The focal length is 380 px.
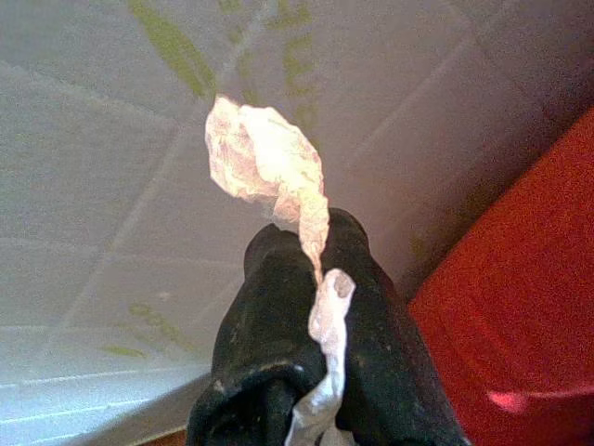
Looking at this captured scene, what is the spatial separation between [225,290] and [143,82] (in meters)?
0.20

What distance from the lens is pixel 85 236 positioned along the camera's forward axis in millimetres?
206

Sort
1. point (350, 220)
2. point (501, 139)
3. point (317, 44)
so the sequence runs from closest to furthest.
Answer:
point (350, 220)
point (317, 44)
point (501, 139)

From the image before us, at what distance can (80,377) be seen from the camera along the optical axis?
0.37 m

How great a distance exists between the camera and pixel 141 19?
5.13 inches

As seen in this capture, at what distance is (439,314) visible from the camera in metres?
0.28

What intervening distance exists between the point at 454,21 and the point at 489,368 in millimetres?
226

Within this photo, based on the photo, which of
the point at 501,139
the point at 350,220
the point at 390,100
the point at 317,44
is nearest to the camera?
the point at 350,220

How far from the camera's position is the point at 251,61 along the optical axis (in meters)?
0.16

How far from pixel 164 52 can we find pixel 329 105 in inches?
3.28

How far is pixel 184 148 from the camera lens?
0.18 m

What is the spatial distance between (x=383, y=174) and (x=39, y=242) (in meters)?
0.21

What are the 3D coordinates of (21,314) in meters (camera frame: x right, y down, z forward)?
(-0.182, 0.063, 0.246)

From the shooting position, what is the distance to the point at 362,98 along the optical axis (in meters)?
0.20

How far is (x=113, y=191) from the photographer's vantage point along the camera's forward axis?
0.19 meters

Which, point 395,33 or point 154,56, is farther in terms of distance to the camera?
point 395,33

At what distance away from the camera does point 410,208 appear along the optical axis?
0.31 meters

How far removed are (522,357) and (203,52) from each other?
250 millimetres

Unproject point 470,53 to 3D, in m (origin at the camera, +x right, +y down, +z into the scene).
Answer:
(0.090, -0.086, 0.195)

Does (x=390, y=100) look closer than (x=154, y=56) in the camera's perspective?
No

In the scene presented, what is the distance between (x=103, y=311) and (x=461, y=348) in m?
0.27

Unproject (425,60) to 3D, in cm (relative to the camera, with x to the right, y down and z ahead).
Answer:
(6.5, -8.0, 18.9)

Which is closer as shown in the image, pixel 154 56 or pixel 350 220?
pixel 350 220
